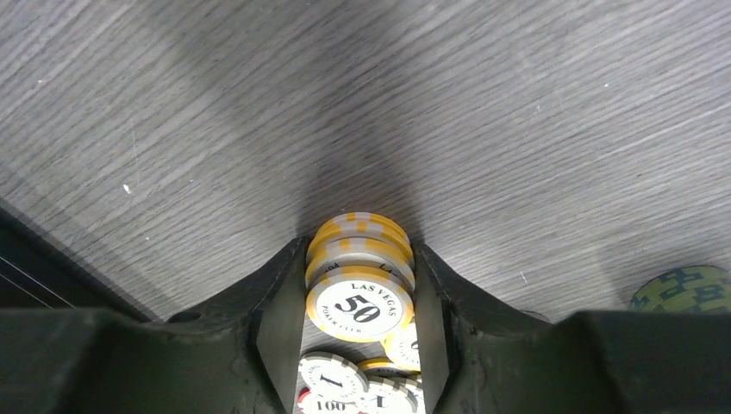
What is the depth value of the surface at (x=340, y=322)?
Somewhere near 0.129 m.
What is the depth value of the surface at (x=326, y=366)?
Somewhere near 0.189 m.
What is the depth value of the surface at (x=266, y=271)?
Somewhere near 0.108 m.
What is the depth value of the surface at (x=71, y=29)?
Somewhere near 0.106 m.
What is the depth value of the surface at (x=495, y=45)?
Somewhere near 0.104 m.
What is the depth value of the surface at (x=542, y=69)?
Somewhere near 0.107 m.
